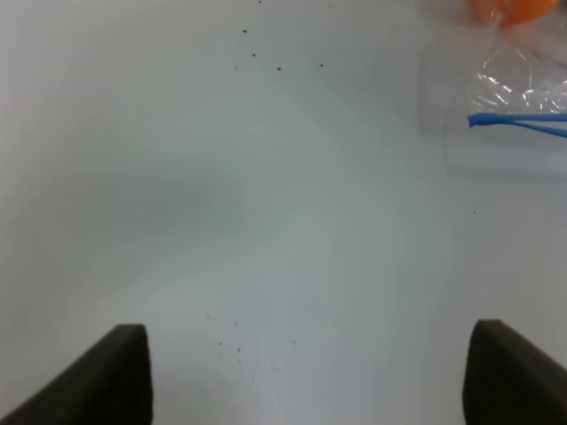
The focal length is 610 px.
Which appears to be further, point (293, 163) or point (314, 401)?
point (293, 163)

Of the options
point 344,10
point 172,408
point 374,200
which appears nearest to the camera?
point 172,408

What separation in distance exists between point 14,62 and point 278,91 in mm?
196

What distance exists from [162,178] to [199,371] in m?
0.14

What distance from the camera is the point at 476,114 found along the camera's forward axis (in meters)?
0.47

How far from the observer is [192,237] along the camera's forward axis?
399 mm

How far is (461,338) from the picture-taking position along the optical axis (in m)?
0.38

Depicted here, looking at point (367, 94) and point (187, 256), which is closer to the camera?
point (187, 256)

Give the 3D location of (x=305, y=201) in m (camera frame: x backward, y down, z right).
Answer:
(-0.420, -0.008, 0.015)

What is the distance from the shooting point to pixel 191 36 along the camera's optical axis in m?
0.49

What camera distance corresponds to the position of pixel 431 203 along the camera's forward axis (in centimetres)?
42.7

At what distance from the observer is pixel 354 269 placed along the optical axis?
1.301 feet

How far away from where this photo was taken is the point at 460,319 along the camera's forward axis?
385mm

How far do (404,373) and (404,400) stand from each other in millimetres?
16

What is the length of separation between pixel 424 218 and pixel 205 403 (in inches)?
7.49

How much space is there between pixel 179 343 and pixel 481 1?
0.39 m

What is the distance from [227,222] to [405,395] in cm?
15.6

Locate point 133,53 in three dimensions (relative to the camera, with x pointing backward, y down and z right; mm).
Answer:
(-474, -122, -115)

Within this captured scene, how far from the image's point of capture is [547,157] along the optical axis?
1.492 ft

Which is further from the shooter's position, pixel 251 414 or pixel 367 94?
pixel 367 94

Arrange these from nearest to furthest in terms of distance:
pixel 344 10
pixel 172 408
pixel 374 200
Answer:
pixel 172 408
pixel 374 200
pixel 344 10

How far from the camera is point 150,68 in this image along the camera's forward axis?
46.7cm

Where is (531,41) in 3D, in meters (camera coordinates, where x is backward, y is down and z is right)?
(-0.514, -0.143, 0.208)
